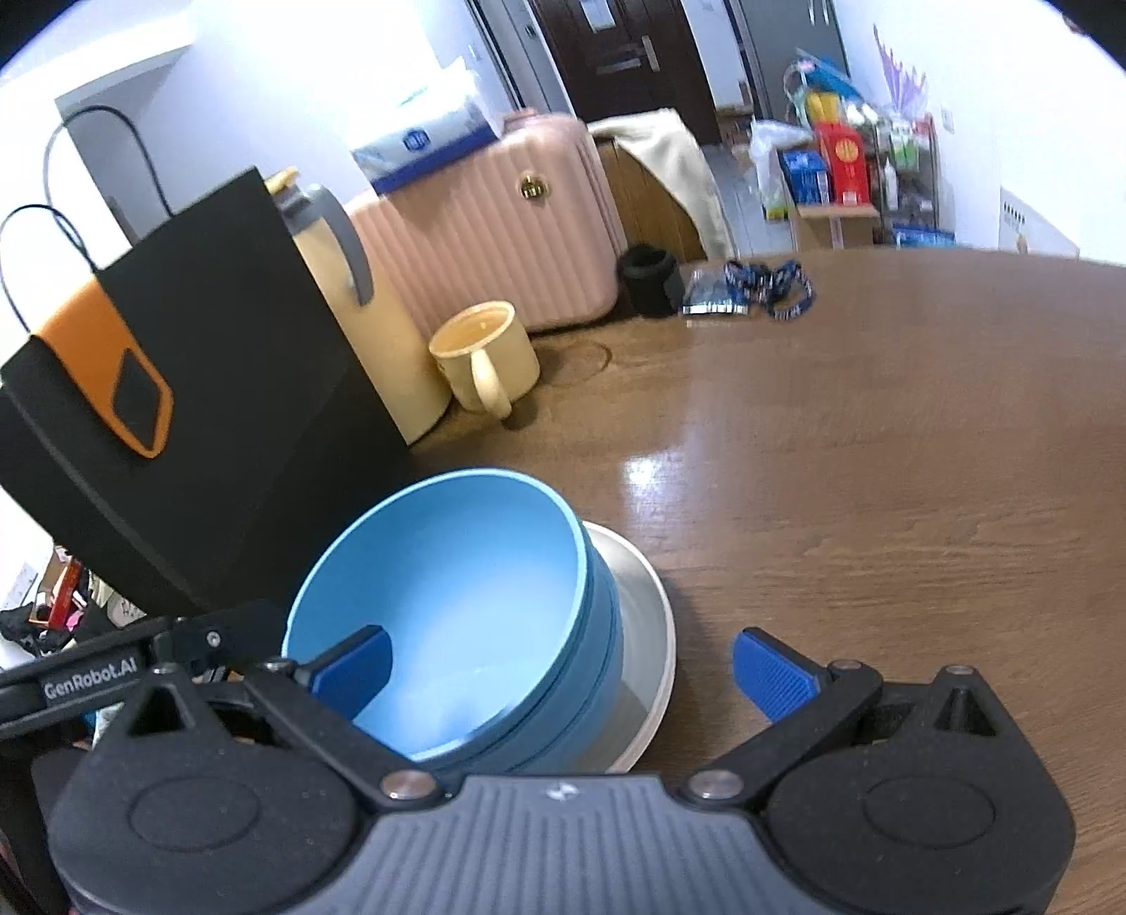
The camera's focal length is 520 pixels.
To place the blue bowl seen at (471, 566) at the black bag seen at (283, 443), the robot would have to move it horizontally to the left in the image.
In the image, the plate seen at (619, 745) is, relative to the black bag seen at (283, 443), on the right.
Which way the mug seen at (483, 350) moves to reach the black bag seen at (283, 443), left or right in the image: left.
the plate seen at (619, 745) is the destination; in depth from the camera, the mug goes closer
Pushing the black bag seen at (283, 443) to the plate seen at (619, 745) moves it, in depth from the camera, closer
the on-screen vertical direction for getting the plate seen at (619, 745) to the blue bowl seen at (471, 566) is up
